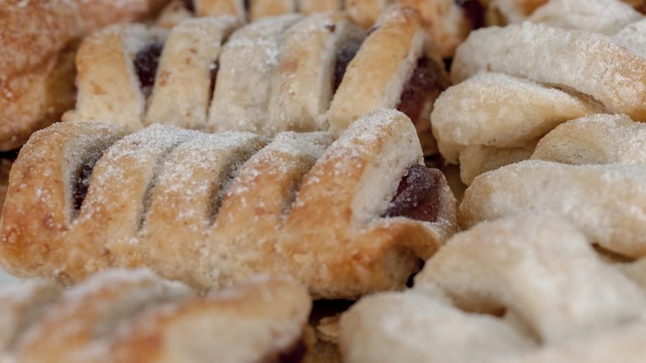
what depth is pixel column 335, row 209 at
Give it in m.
0.307 meters.

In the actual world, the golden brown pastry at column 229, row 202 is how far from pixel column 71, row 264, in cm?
It's about 4.2 centimeters.

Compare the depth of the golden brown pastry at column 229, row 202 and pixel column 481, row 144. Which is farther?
Pixel column 481, row 144 is the more distant one.

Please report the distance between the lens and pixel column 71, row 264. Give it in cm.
Pixel column 71, row 264 sits about 31.6 centimeters away.

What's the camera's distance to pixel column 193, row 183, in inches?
It's roughly 12.4 inches from the lens.

